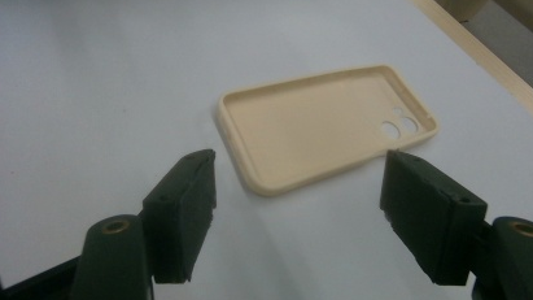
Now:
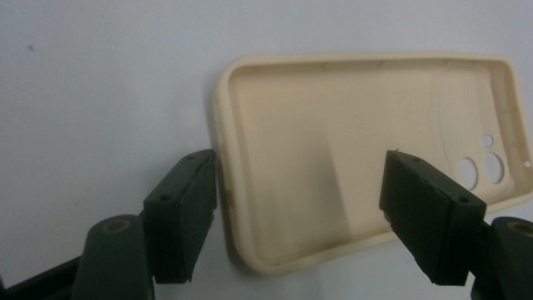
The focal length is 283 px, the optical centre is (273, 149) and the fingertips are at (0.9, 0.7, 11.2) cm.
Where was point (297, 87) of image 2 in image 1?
[263, 103]
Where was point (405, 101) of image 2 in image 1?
[332, 99]
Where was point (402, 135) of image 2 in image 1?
[337, 118]
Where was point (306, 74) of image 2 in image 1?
[266, 96]
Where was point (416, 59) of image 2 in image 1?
[329, 75]
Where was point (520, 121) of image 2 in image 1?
[411, 93]
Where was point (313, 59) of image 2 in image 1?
[266, 85]
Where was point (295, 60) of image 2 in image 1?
[256, 87]
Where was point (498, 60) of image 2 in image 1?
[381, 65]
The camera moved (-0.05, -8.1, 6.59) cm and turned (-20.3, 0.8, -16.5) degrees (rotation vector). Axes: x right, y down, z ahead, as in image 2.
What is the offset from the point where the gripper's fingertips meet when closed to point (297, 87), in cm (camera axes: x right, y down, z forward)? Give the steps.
Same point in image 1: (263, 103)
Lens distortion: small
With the camera's turn undone = (263, 103) rotated by (20.3, -0.8, 16.5) degrees = (289, -12)
Shift in y = -12 − 87 = -99 px
Pixels from centre = -12 − 149 = -161 px
Depth = (focal length × move down − pixels from centre × move ahead) / shift = (283 × (-8.1) − (-161) × 6.59) / (-99) = (-2292.3 − (-1060.99)) / (-99) = -1231.31 / (-99) = 12.4 cm
Right of the camera = (x − centre x) × depth / focal length = (297 − 273) × 12.4 / 283 = 1.1 cm
Down from the camera = (y − centre y) × depth / focal length = (87 − 149) × 12.4 / 283 = -2.7 cm
Offset = (right, down, depth) − fingertips = (1.1, -2.7, 12.4) − (0.9, 0.7, 11.2) = (0.2, -3.4, 1.2) cm
Between the fingers? no
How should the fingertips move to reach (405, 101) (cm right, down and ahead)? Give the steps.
Same point in image 1: (332, 99)
Lens distortion: small
With the camera's turn undone = (332, 99) rotated by (20.3, -0.8, 16.5) degrees = (364, 8)
Shift in y = 8 − 101 = -93 px
Pixels from centre = 8 − 149 = -141 px
Depth = (focal length × move down − pixels from centre × move ahead) / shift = (283 × (-8.1) − (-141) × 6.59) / (-93) = (-2292.3 − (-929.19)) / (-93) = -1363.11 / (-93) = 14.7 cm
Right of the camera = (x − centre x) × depth / focal length = (405 − 273) × 14.7 / 283 = 6.9 cm
Down from the camera = (y − centre y) × depth / focal length = (101 − 149) × 14.7 / 283 = -2.5 cm
Offset = (right, down, depth) − fingertips = (6.9, -2.5, 14.7) − (0.9, 0.7, 11.2) = (6.0, -3.2, 3.5) cm
Between the fingers? no
